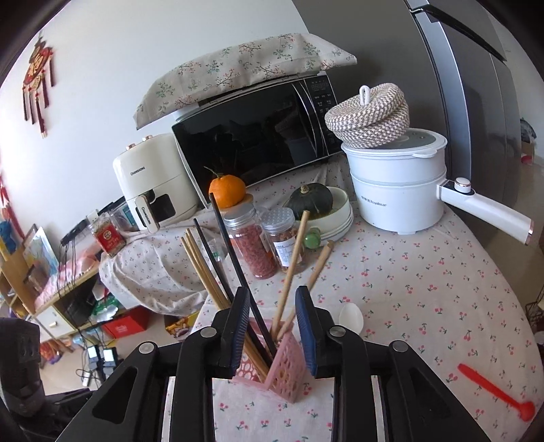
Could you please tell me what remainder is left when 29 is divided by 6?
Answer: A remainder of 5
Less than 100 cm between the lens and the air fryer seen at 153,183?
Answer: Yes.
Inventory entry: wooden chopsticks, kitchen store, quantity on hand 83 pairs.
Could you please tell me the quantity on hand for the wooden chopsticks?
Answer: The quantity on hand is 83 pairs.
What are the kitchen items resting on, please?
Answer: A table with a patterned cloth
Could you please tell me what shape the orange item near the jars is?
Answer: Round, slightly flattened
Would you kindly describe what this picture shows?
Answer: A black gripper reaches toward a pink holder of long utensils on a cloth-covered table, with a microwave, jars, white pots and other kitchen items behind it.
